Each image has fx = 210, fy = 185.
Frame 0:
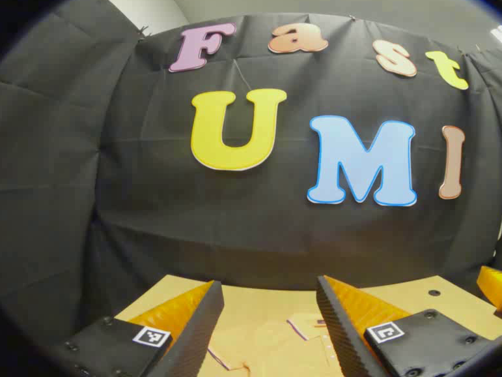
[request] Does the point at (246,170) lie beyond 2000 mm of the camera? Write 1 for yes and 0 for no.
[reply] 0
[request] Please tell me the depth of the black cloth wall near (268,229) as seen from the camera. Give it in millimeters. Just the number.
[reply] 681
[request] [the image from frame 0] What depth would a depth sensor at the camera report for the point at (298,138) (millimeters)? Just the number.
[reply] 686
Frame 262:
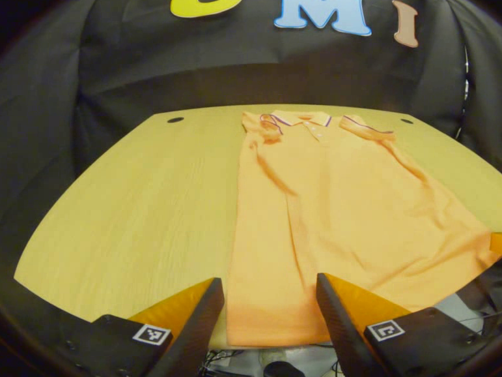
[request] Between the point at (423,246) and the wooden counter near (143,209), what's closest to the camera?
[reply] point at (423,246)
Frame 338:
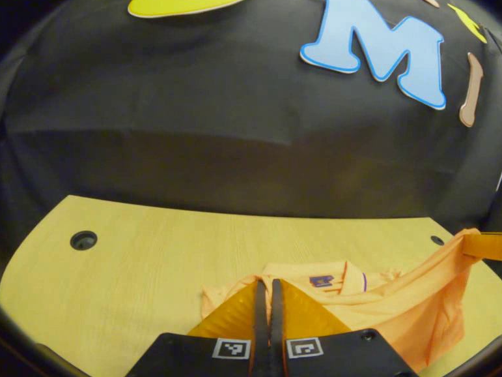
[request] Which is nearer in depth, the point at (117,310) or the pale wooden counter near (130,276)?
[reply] point at (117,310)
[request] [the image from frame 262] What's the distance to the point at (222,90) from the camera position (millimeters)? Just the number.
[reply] 728
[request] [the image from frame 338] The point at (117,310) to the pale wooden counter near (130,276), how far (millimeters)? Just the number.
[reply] 71
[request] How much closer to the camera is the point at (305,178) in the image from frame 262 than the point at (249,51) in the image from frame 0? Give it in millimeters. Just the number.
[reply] 435
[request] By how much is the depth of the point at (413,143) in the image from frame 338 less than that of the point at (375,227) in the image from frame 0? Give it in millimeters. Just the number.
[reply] 229
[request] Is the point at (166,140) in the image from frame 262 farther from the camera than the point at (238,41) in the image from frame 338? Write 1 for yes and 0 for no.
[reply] 1
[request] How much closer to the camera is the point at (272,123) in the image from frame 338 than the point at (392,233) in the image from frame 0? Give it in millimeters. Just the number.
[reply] 248
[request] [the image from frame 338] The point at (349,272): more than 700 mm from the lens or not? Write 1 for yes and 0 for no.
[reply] 0
